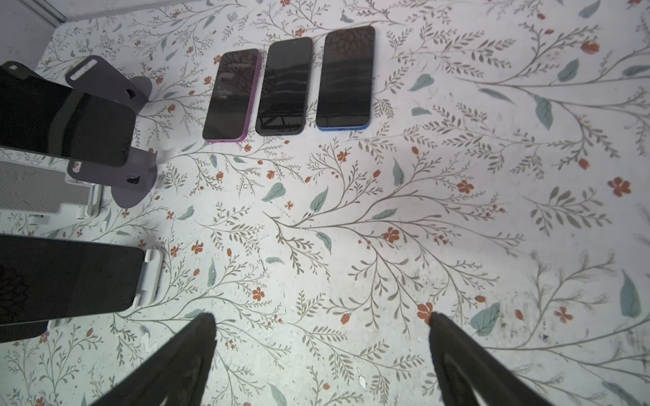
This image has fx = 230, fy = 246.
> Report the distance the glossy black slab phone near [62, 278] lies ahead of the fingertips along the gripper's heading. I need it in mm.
109 millimeters
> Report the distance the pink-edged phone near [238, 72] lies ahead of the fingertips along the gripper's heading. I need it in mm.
332 millimeters
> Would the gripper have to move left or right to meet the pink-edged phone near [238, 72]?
Left
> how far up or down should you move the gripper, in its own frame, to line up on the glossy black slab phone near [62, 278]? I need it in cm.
8.3 centimeters down
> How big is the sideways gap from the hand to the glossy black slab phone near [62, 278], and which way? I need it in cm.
25.8 centimeters left
